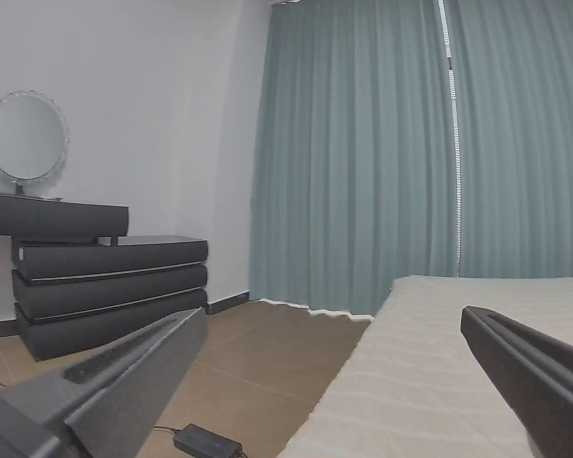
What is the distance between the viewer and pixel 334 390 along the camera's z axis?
510 mm

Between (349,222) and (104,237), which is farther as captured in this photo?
(349,222)

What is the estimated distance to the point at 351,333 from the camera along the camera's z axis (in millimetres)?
1793

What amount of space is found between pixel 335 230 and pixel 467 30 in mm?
1866

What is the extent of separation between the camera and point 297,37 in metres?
2.164

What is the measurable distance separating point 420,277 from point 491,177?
823mm

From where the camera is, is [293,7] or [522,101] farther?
[293,7]

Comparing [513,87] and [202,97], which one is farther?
[202,97]

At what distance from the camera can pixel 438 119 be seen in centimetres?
162.4

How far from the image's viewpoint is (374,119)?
1.854 meters

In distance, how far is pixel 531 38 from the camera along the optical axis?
1.213 m

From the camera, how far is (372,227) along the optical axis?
6.234ft

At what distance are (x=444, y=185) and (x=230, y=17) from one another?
7.326 feet

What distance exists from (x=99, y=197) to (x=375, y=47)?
7.404 feet

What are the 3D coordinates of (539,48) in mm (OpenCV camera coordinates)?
(1804, -1241, 1197)

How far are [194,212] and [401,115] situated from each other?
169.3cm

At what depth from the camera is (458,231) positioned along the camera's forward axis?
1610mm

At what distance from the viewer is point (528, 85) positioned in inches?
50.57

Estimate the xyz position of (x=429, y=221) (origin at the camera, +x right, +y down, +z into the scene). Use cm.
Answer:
(94.5, -2.6, 170.1)

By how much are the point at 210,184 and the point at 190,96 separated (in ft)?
2.614

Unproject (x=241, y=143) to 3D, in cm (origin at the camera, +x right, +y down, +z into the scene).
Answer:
(-37.8, -68.7, 220.6)
